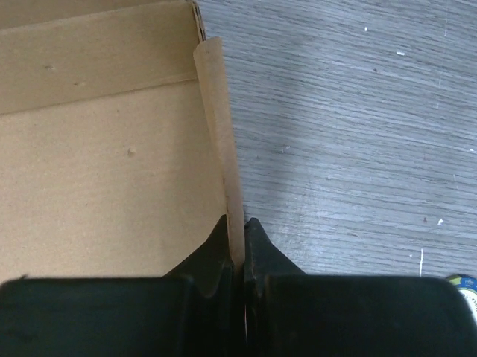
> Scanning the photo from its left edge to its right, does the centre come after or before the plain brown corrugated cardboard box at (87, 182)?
after
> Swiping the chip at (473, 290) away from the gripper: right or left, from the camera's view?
right
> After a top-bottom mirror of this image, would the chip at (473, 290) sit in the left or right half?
right
